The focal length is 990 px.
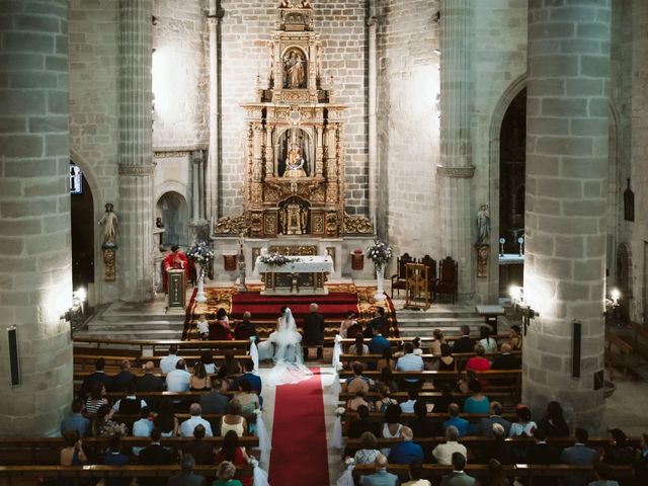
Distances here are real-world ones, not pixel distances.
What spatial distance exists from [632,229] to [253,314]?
9.58 meters

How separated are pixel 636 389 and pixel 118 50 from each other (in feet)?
50.1

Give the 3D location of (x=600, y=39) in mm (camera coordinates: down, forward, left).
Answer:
(-3168, 15383, -4321)

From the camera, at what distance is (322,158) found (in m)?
29.3

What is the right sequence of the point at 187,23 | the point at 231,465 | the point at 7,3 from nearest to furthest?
the point at 231,465, the point at 7,3, the point at 187,23

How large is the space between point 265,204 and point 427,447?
1617 centimetres

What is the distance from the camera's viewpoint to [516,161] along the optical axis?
102ft

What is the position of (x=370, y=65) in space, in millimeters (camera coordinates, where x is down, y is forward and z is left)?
(-5421, 30078, -1406)

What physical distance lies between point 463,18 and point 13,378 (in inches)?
620

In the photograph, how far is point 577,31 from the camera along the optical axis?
15.2 m

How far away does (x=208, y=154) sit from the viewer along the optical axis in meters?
30.3

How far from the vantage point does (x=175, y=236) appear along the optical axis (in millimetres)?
30844

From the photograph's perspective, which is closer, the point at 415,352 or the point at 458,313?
the point at 415,352

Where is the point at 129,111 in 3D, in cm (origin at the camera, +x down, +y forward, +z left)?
(-343, 2578, 510)

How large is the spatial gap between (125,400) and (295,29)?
54.6 feet

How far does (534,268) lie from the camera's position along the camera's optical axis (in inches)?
630

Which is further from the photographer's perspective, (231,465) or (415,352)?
(415,352)

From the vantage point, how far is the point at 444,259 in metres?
26.0

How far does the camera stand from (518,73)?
2598 centimetres

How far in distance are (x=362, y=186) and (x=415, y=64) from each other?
4.26 m

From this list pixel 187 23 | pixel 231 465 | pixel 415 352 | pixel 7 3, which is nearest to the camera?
pixel 231 465

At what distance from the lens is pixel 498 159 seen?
26281mm

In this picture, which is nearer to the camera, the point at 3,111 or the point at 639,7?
the point at 3,111
